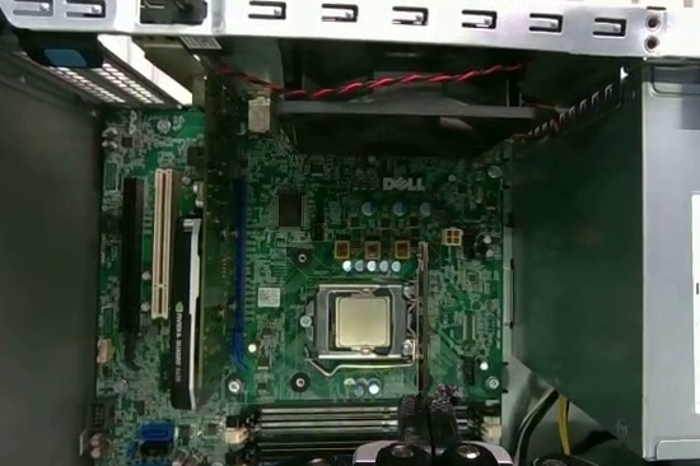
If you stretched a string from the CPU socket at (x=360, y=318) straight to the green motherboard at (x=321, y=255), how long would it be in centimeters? It comes to 4.5 centimetres.
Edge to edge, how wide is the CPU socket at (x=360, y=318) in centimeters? I'd estimate 5.7 centimetres.
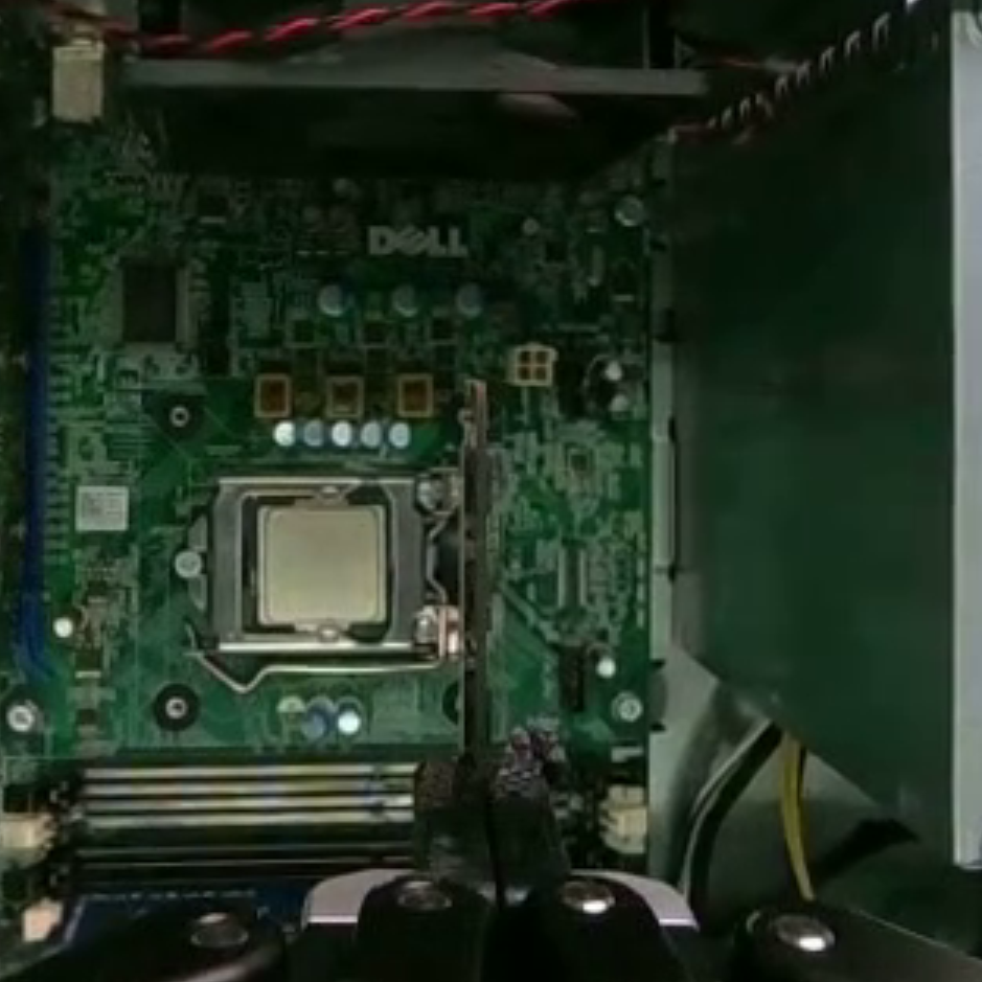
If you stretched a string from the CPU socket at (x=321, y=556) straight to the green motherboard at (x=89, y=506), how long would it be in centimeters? It comes to 6.1 centimetres.
